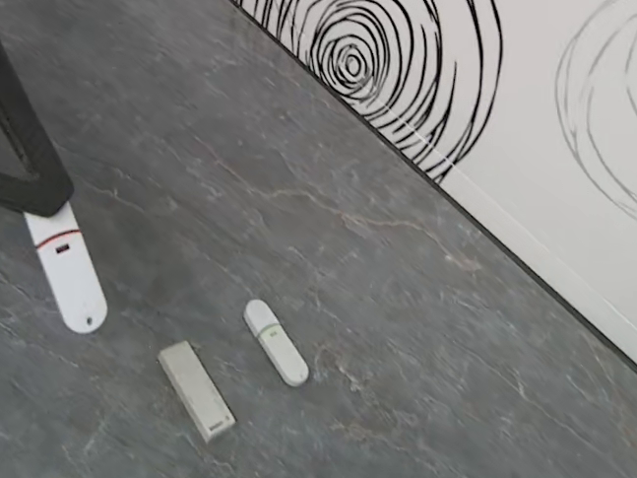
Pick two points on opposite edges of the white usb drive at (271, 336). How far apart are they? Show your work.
True size: about 5.9 cm
Edges: (249, 302), (302, 382)
Size in pixels = sqrt((302 - 249)^2 + (382 - 302)^2) = 96 px
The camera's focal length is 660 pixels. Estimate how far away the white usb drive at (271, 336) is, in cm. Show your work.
Depth = focal length * true size / size in pixels = 660 * 5.9 / 96 = 40.6 cm
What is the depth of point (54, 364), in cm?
36.0
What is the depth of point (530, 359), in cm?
51.3
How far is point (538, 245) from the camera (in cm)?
62.5
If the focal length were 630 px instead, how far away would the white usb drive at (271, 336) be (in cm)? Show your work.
Depth = focal length * true size / size in pixels = 630 * 5.9 / 96 = 38.7 cm
